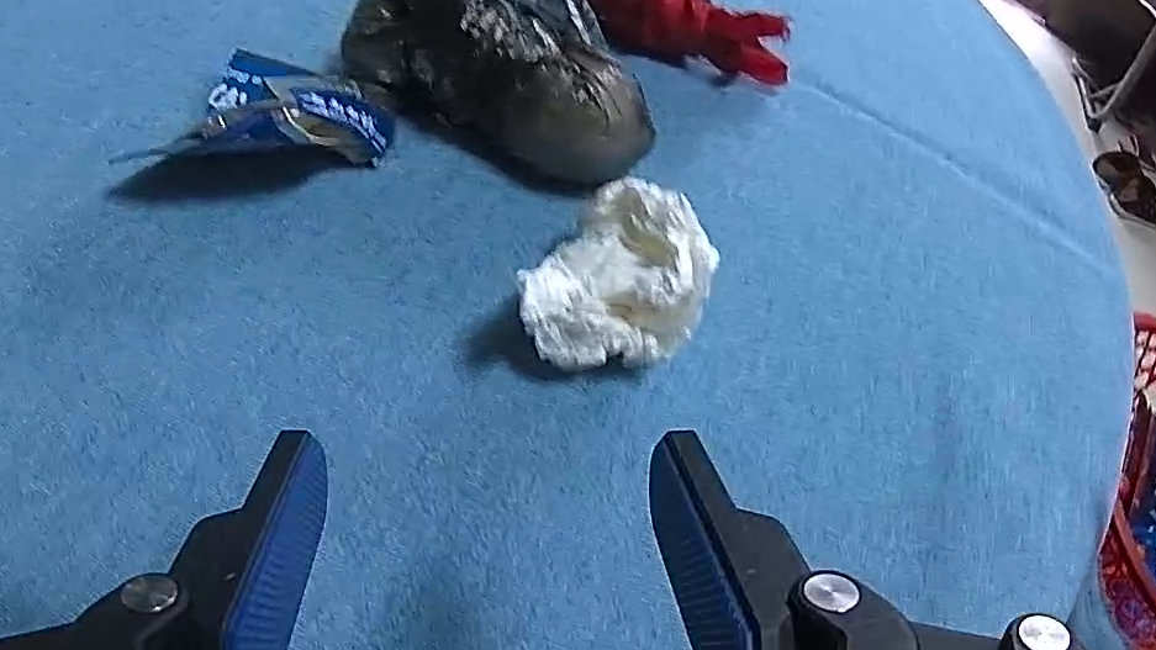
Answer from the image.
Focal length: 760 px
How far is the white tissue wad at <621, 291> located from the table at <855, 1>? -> My estimate is 0.337 meters.
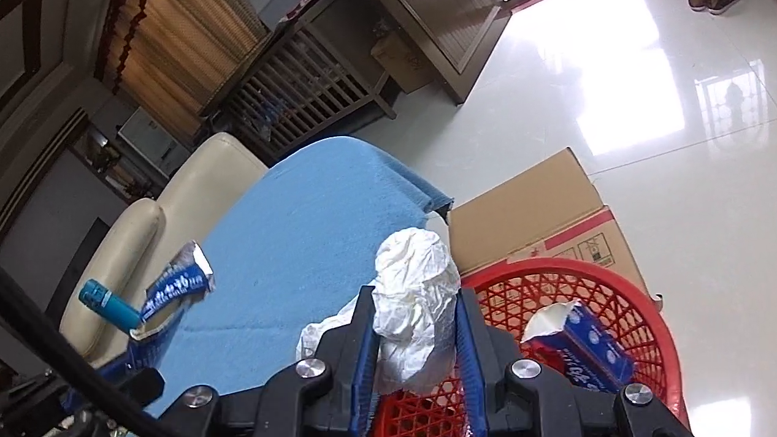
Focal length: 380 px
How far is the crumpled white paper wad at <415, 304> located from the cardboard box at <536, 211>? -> My estimate is 0.422 meters.
